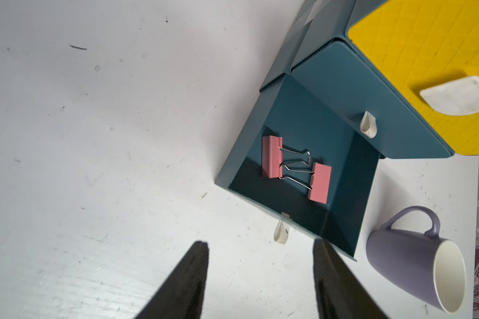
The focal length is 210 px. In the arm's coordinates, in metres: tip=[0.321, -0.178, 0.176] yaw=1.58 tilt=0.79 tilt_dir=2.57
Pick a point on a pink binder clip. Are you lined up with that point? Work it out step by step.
Pink binder clip: pixel (272, 148)
Going straight down, the gripper lands at: (191, 199)
Error right in the image ≈ 0.097 m
Error up in the image ≈ 0.056 m
Image right, in the arm's axes = (cos(yaw), sin(yaw)) = (cos(1.58), sin(1.58)) = (-0.009, 1.000)
Image up, in the arm's axes = (-sin(yaw), cos(yaw)) = (-1.000, -0.009)
Move = error right × image right + error up × image up = 0.097 × (-0.009, 1.000) + 0.056 × (-1.000, -0.009) = (-0.057, 0.096) m
Target = tip + move = (0.321, -0.178) + (-0.057, 0.096) = (0.264, -0.082) m
Length of the move = √((-0.057)² + 0.096²) = 0.112 m
Lined up (within 0.02 m)? 0.112 ≥ 0.02, so no
